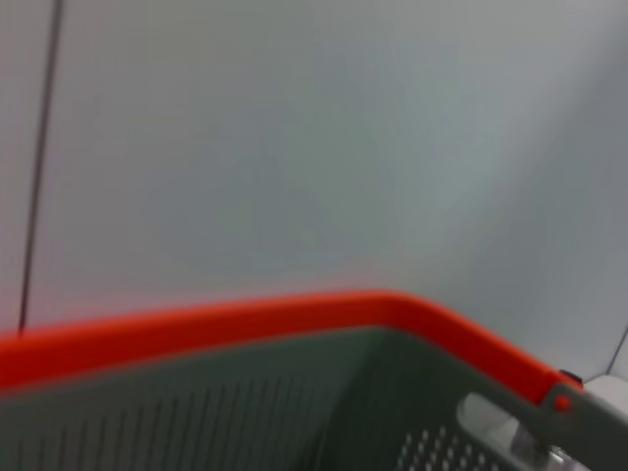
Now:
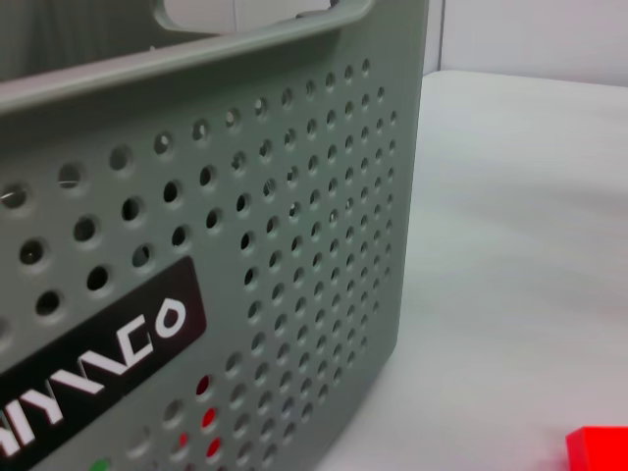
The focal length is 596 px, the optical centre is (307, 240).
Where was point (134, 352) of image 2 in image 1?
out of view
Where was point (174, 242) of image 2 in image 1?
out of view
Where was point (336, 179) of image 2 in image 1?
out of view
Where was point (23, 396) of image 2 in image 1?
out of view
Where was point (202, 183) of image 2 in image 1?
out of view
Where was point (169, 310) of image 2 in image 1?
out of view
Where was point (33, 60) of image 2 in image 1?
[345, 403]
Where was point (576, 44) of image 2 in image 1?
out of view
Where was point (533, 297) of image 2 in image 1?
out of view
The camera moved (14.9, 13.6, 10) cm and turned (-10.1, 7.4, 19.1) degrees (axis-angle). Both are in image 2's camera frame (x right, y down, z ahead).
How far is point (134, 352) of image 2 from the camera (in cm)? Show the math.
In image 1: out of view, so can't triangulate
Estimated depth ≈ 12.5 cm
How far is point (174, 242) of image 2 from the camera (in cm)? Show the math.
In image 1: out of view, so can't triangulate
Estimated depth ≈ 12.8 cm
